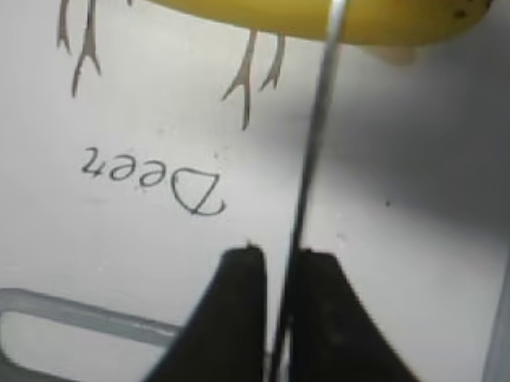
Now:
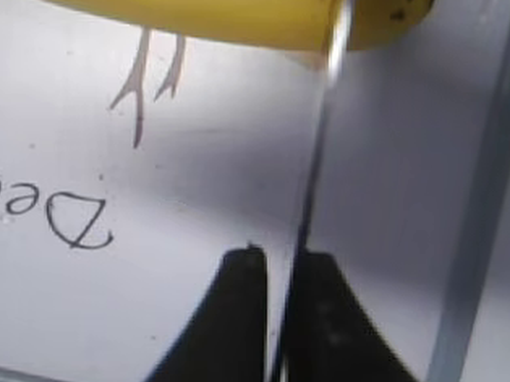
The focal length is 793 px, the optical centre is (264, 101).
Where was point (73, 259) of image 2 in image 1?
[193, 224]
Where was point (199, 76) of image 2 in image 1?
[297, 70]
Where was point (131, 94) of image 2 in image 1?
[241, 86]
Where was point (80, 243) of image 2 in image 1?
[198, 211]
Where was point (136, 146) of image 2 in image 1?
[244, 129]
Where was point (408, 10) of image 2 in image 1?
[469, 10]
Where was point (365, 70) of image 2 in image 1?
[433, 62]
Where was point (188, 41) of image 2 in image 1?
[287, 40]
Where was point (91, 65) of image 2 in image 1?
[208, 63]
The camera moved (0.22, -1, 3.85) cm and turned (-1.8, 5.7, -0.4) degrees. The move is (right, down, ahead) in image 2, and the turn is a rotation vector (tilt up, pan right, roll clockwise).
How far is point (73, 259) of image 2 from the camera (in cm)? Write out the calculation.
Same point in image 1: (193, 224)
Lens distortion: small
Without the rotation = (193, 224) rotated by (1.8, -5.7, 0.4) degrees = (112, 199)
Shift in y = 199 − 259 = -60 px
Pixels from centre = 199 − 101 = 98 px
Depth = (focal length × move down − pixels from centre × move ahead) / shift = (793 × (-1) − 98 × 3.85) / (-60) = (-793 − 377.3) / (-60) = -1170.3 / (-60) = 19.5 cm
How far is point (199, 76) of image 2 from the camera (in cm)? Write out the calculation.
Same point in image 1: (297, 70)
Lens distortion: small
Without the rotation = (297, 70) rotated by (1.8, -5.7, 0.4) degrees = (218, 45)
Shift in y = 45 − 76 = -31 px
Pixels from centre = 45 − 101 = -56 px
Depth = (focal length × move down − pixels from centre × move ahead) / shift = (793 × (-1) − (-56) × 3.85) / (-31) = (-793 − (-215.6)) / (-31) = -577.4 / (-31) = 18.6 cm
